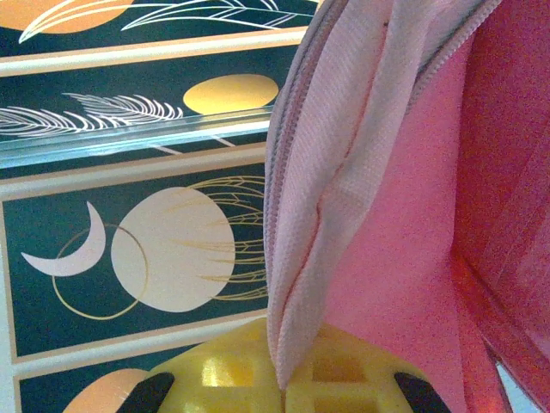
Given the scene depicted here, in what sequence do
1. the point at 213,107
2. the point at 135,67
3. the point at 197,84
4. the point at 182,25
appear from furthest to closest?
the point at 213,107
the point at 197,84
the point at 135,67
the point at 182,25

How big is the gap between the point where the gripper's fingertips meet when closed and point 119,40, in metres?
0.462

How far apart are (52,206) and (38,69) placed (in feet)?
1.069

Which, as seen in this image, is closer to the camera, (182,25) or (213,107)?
(182,25)

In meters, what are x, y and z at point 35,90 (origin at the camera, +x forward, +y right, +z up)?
(0.505, -0.359, 0.179)

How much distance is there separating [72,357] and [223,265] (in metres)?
0.342

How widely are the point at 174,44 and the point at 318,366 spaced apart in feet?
1.584

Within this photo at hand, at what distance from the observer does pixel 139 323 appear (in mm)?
682

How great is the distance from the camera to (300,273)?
0.072 m

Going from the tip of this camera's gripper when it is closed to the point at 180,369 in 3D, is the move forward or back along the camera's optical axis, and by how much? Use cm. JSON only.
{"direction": "back", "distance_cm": 2.8}

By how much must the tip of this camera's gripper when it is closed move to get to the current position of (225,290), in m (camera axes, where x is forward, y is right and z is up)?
(0.615, -0.105, -0.133)

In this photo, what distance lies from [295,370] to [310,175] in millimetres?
38

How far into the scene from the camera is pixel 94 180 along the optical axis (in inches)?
27.65

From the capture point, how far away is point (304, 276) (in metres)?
0.071

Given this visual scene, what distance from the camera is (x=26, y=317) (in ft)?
2.166

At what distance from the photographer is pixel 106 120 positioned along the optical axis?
2.119ft

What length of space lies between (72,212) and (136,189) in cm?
13.4

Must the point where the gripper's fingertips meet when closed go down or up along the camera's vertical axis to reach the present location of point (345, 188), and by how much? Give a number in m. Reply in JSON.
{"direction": "up", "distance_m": 0.039}

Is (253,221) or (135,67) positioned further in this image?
(253,221)

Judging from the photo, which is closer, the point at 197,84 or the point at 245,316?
the point at 197,84

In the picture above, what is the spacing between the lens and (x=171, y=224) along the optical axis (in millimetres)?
711

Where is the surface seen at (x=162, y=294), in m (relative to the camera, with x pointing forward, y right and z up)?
(0.694, -0.229, -0.173)

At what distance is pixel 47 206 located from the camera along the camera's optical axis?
0.686 metres

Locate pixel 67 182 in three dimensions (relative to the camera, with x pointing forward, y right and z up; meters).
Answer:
(0.696, -0.428, 0.056)

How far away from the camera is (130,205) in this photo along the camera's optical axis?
706mm

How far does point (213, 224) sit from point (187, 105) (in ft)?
0.805

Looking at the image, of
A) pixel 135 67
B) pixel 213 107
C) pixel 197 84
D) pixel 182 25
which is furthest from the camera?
pixel 213 107
